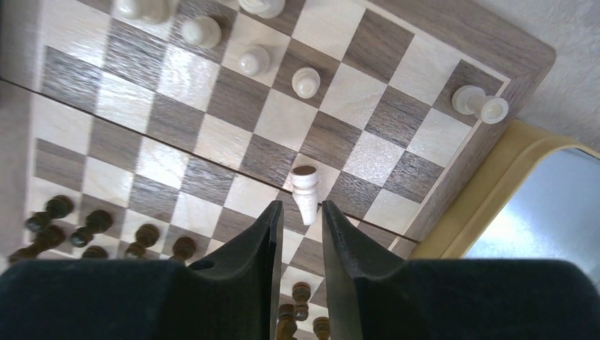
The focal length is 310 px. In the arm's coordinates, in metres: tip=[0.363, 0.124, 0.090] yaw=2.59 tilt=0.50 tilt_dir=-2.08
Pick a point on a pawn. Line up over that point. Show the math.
Pawn: pixel (59, 205)
Going straight down, the gripper lands at: (304, 166)
Gap right in the image ≈ -0.164 m
Gap up in the image ≈ -0.026 m
Image right, in the arm's axes = (cos(yaw), sin(yaw)) = (cos(2.59), sin(2.59)) = (-0.852, 0.524)
Image up, in the arm's axes = (-sin(yaw), cos(yaw)) = (-0.524, -0.852)
Move = gap right × image right + gap up × image up = -0.164 × (-0.852, 0.524) + (-0.026) × (-0.524, -0.852) = (0.153, -0.064) m
New position = tip + move = (0.363, 0.124) + (0.153, -0.064) = (0.516, 0.060) m
Distance to move = √(0.153² + (-0.064)²) = 0.166 m
Lined up already (within 0.02 m)? 0.166 ≥ 0.02, so no
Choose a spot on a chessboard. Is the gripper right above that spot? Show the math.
Chessboard: pixel (171, 138)
Going straight down, the gripper lands at: (304, 166)
Gap right in the image ≈ -0.082 m
Gap up in the image ≈ 0.019 m
Image right, in the arm's axes = (cos(yaw), sin(yaw)) = (cos(2.59), sin(2.59)) = (-0.852, 0.524)
Image up, in the arm's axes = (-sin(yaw), cos(yaw)) = (-0.524, -0.852)
Move = gap right × image right + gap up × image up = -0.082 × (-0.852, 0.524) + 0.019 × (-0.524, -0.852) = (0.060, -0.059) m
New position = tip + move = (0.363, 0.124) + (0.060, -0.059) = (0.423, 0.065) m
Distance to move = √(0.060² + (-0.059)²) = 0.084 m
Lined up (within 0.02 m)? 0.084 ≥ 0.02, so no
